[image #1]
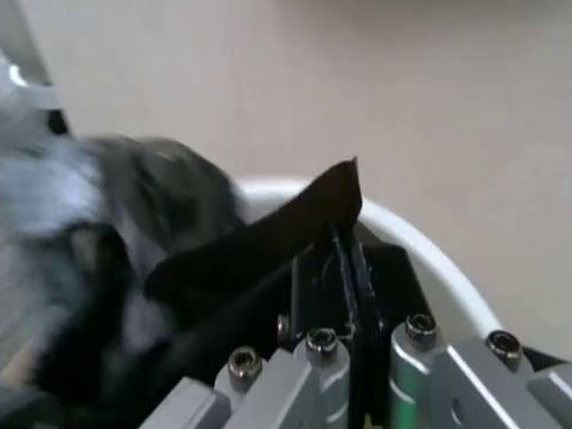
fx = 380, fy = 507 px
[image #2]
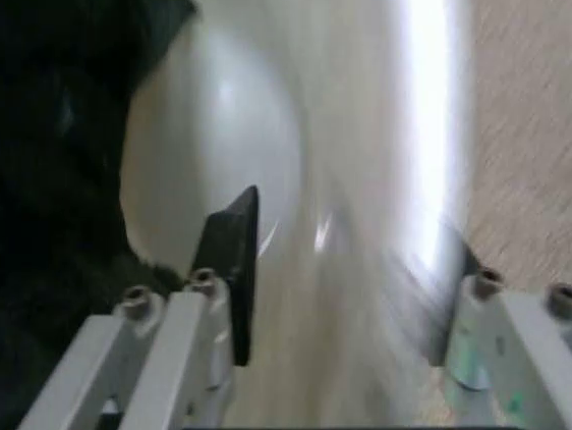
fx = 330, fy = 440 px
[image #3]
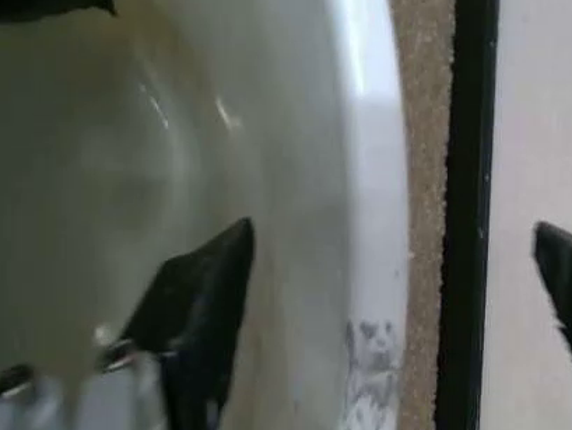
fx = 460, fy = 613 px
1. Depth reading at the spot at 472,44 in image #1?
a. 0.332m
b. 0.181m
a.
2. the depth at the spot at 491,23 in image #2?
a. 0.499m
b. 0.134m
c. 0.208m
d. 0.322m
d.
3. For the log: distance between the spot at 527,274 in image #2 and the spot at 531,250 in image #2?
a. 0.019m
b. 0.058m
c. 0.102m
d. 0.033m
a.
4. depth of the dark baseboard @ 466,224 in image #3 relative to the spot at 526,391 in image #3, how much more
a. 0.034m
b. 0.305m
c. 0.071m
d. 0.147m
c.
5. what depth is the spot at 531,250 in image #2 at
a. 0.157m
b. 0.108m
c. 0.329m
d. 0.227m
c.
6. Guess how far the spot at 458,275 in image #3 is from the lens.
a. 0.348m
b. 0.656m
a.
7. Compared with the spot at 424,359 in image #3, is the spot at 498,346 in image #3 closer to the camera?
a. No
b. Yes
b.
